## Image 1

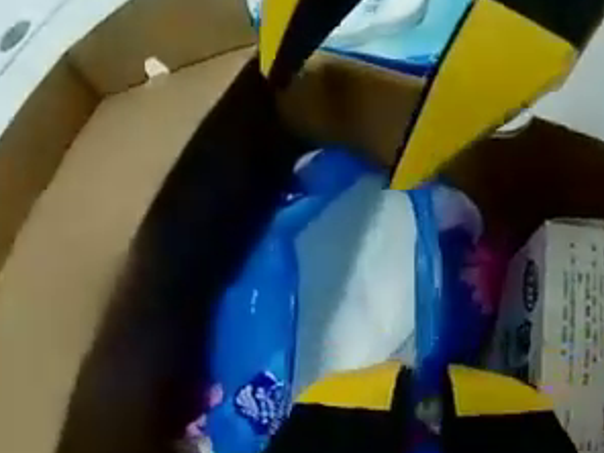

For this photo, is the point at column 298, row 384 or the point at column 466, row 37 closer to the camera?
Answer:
In the depth comparison of the point at column 298, row 384 and the point at column 466, row 37, the closer one is the point at column 466, row 37.
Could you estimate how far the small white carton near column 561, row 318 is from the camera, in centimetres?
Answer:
The small white carton near column 561, row 318 lies at roughly 10.9 centimetres from the camera.
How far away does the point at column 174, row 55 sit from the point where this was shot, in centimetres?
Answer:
The distance from the camera to the point at column 174, row 55 comes out to 16.9 centimetres.
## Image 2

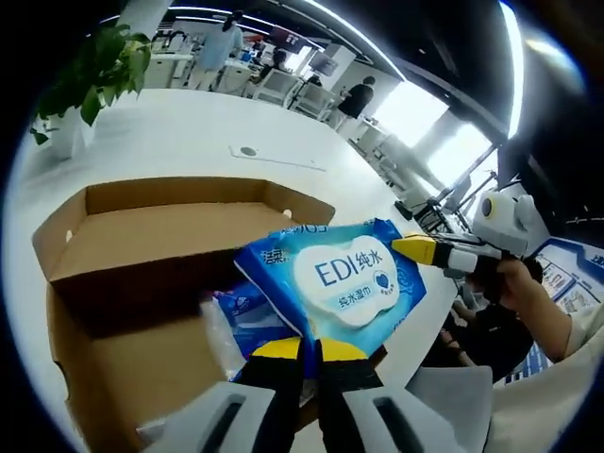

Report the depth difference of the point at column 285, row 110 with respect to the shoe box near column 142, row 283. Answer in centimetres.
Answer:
Behind the shoe box near column 142, row 283, at a greater camera distance, sits the point at column 285, row 110, by 74.0 centimetres.
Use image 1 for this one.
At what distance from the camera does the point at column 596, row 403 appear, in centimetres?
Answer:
The distance between the lens and the point at column 596, row 403 is 9.6 centimetres.
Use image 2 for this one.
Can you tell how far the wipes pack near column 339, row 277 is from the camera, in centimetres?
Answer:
The distance between the lens and the wipes pack near column 339, row 277 is 13.8 centimetres.
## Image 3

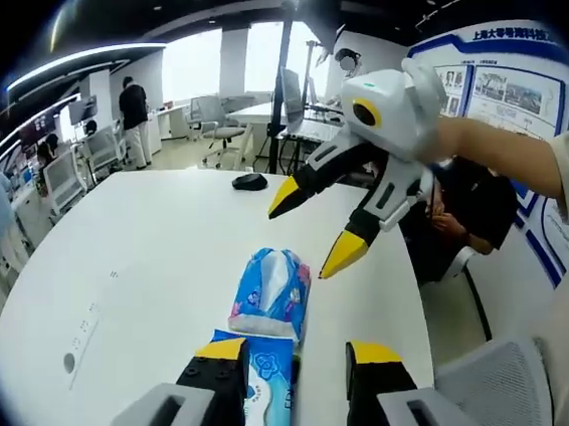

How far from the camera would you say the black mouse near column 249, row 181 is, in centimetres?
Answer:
From where the picture was taken, the black mouse near column 249, row 181 is about 58.2 centimetres away.
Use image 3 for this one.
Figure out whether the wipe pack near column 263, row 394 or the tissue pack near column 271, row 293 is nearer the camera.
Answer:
Of the tissue pack near column 271, row 293 and the wipe pack near column 263, row 394, the camera is closer to the wipe pack.
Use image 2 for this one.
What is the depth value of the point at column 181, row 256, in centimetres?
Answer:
The point at column 181, row 256 appears at a camera distance of 12.9 centimetres.
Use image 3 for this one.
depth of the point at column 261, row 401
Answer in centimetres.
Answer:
The point at column 261, row 401 sits 14.9 centimetres from the camera.
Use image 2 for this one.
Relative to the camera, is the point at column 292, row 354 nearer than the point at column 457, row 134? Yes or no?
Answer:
Yes.
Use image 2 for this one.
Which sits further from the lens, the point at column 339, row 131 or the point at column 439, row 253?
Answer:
Out of the point at column 439, row 253 and the point at column 339, row 131, the one further from the camera is the point at column 339, row 131.
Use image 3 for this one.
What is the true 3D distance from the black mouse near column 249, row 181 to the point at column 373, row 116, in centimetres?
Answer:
The vector from the black mouse near column 249, row 181 to the point at column 373, row 116 has a length of 47.3 centimetres.
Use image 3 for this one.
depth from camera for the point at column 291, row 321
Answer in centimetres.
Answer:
By my estimate, the point at column 291, row 321 is 24.3 centimetres from the camera.
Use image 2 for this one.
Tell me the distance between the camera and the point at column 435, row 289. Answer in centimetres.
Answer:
Along the camera's viewing axis, the point at column 435, row 289 is 53.1 centimetres out.
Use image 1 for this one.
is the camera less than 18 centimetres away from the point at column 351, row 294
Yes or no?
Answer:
Yes.
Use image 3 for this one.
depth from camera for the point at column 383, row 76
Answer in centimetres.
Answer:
The estimated depth of the point at column 383, row 76 from the camera is 12.8 centimetres.
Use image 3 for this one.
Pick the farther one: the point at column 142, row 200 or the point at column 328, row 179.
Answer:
Between the point at column 328, row 179 and the point at column 142, row 200, the one that lies farther from the camera is the point at column 142, row 200.
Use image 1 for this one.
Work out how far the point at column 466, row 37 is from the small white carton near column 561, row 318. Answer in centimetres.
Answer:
The distance separating the point at column 466, row 37 and the small white carton near column 561, row 318 is roughly 8.9 centimetres.
